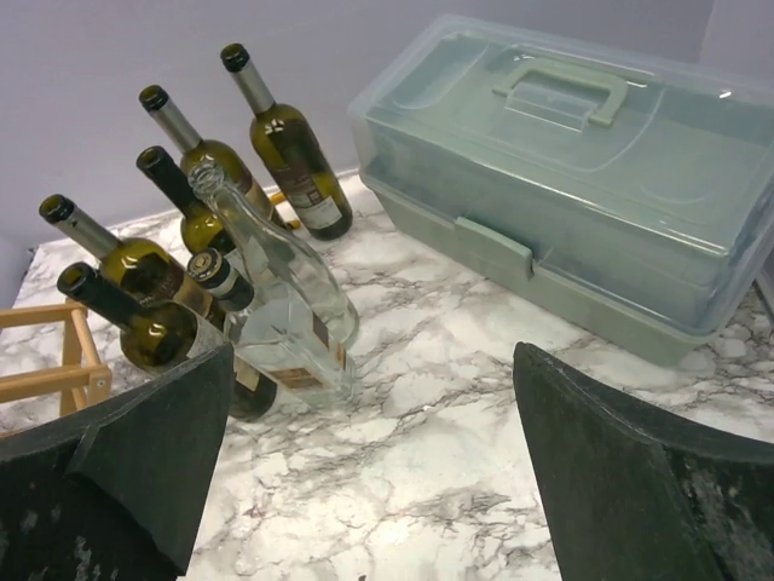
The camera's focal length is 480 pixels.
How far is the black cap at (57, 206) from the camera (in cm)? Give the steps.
Physical span: about 2.8 cm
Edge pixels: (45, 219), (67, 197)
Span in pixels = sqrt((67 - 45)^2 + (219 - 197)^2) = 31 px
Distance = focal length * physical span / span in pixels = 480 * 2.8 / 31 = 43.4 cm
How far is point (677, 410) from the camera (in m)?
0.479
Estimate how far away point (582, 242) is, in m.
0.416
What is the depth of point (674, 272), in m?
0.369
